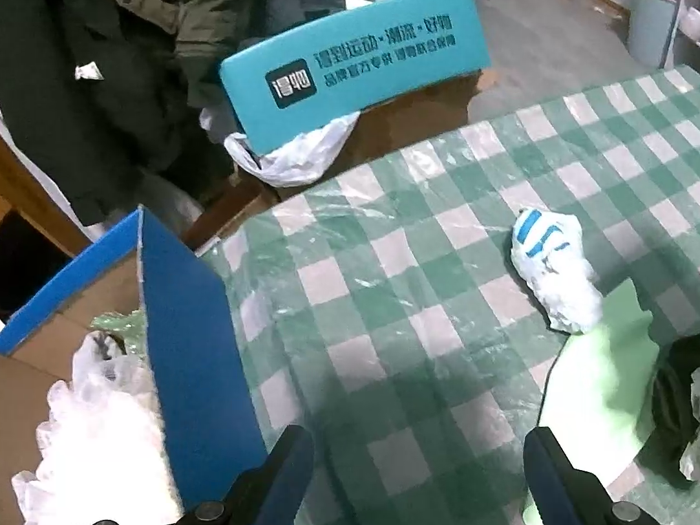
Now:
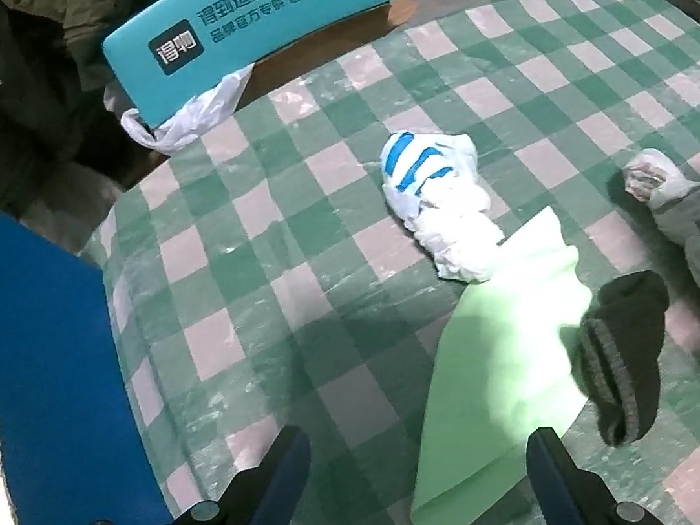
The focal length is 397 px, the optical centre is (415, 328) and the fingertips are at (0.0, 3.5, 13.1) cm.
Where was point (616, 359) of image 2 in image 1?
[679, 397]
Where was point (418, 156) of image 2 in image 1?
[545, 231]
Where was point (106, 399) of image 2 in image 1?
[233, 401]
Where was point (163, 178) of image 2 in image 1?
[298, 209]
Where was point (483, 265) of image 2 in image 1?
[588, 321]
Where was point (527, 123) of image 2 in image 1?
[612, 205]
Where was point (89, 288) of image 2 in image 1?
[217, 296]
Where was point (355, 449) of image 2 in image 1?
[479, 458]
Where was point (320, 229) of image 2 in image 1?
[451, 278]
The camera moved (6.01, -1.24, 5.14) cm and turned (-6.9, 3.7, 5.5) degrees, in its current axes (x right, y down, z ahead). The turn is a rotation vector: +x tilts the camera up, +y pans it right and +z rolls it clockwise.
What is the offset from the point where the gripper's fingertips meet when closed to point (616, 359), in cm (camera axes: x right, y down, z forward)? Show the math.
Same point in image 1: (679, 397)
Lens distortion: too large to triangulate
Estimated depth ~ 15.4 cm
Right of the camera ~ 8.6 cm
Down from the camera ~ 1.3 cm
Offset = (right, down, depth) - fingertips = (8.6, 1.3, 15.4) - (0.0, 3.5, 13.1) = (8.6, -2.2, 2.3) cm
Between the fingers? no
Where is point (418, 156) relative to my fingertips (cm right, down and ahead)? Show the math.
Same point in image 1: (545, 231)
Lens distortion: too large to triangulate
Estimated depth ~ 18.9 cm
Right of the camera ~ 0.1 cm
Down from the camera ~ -8.7 cm
Offset = (right, down, depth) - fingertips = (0.1, -8.7, 18.9) - (0.0, 3.5, 13.1) = (0.1, -12.2, 5.8) cm
Between the fingers? no
